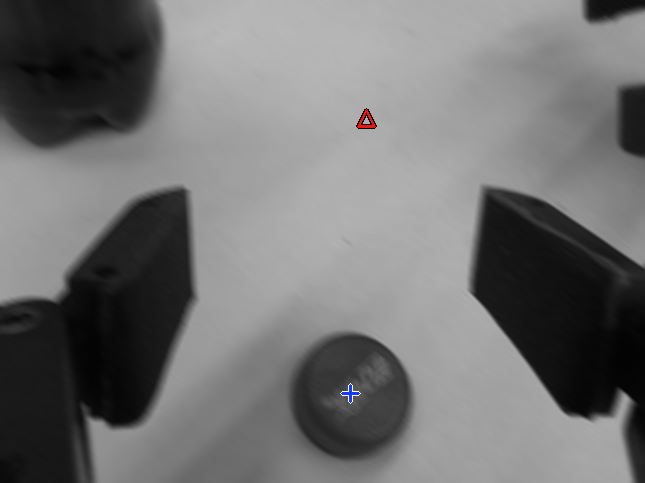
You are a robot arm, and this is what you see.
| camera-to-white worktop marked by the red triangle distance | 20.6 cm |
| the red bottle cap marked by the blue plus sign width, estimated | 3.0 cm |
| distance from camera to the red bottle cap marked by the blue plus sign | 12.6 cm |
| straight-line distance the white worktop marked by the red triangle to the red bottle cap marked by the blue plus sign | 11.9 cm |
